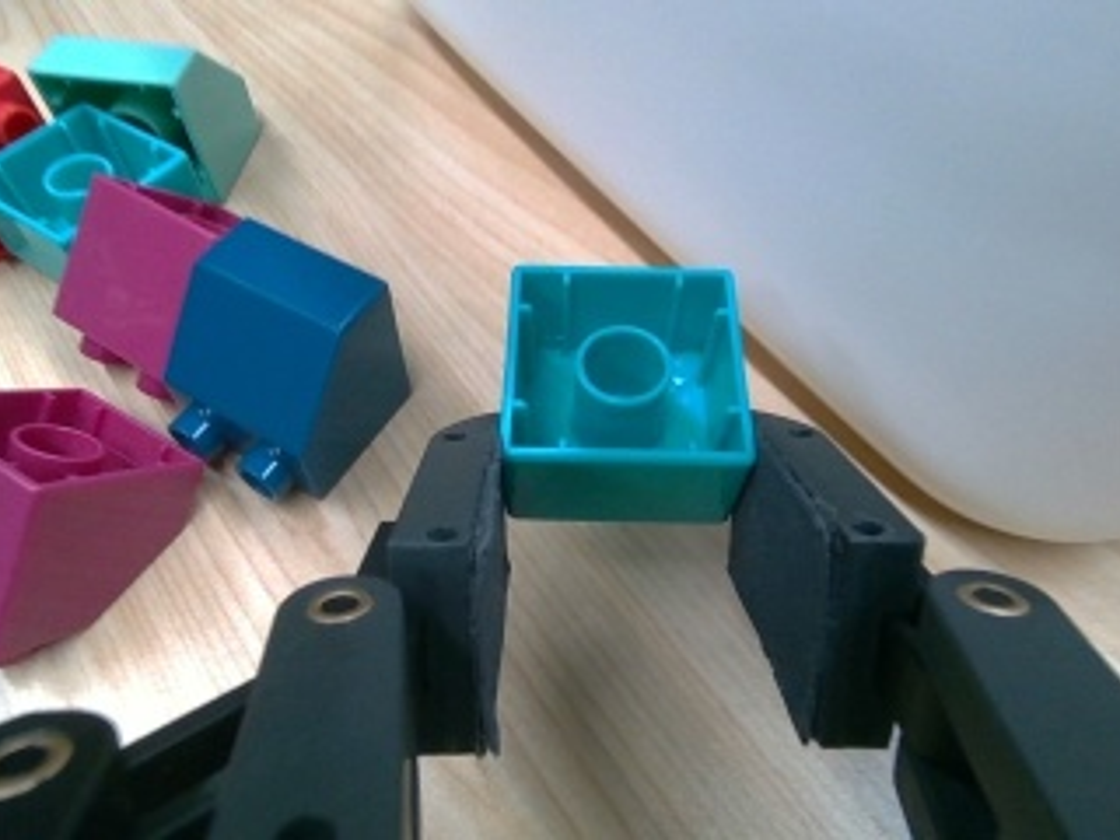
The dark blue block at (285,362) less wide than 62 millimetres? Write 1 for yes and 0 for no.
1
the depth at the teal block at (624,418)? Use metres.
around 0.094 metres
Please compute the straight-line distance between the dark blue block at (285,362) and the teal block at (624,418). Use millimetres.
around 61 millimetres
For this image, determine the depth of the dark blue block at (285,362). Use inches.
around 4.9 inches
